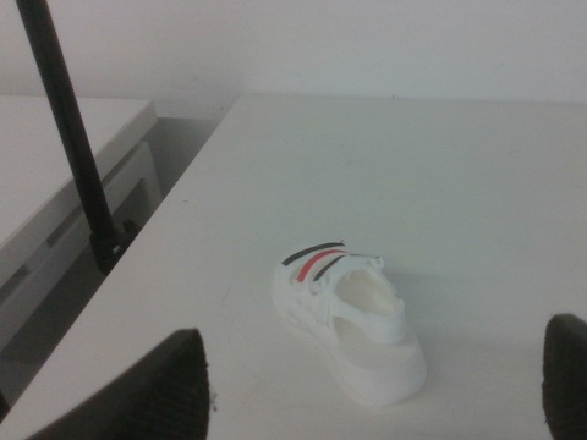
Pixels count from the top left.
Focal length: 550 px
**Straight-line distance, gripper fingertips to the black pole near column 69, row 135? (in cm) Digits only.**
41.8

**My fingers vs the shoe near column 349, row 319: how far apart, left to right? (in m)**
left 0.010

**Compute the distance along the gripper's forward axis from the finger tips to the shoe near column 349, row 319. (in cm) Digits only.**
14.6

